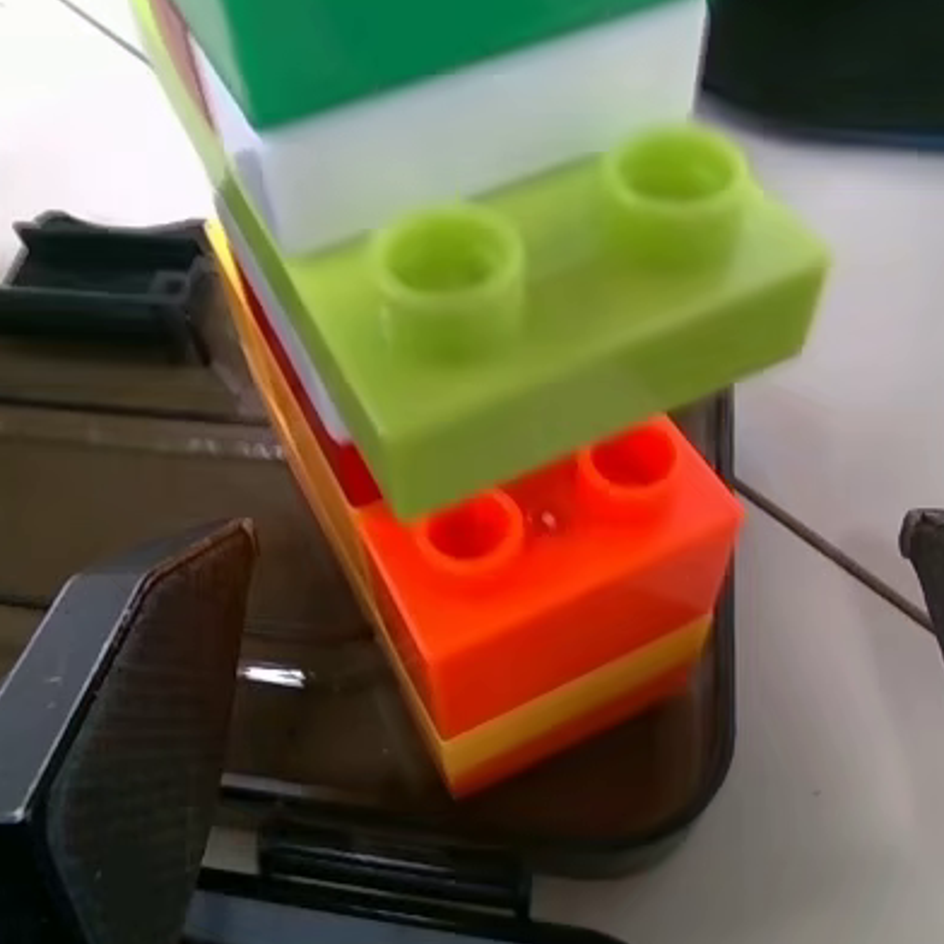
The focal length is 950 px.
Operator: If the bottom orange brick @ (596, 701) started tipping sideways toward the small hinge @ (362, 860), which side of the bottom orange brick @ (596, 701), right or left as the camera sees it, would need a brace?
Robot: left
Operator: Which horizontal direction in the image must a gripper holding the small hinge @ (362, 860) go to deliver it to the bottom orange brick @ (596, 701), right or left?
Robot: right
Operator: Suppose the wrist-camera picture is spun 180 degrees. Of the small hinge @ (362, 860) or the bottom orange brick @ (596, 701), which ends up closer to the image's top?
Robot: the small hinge
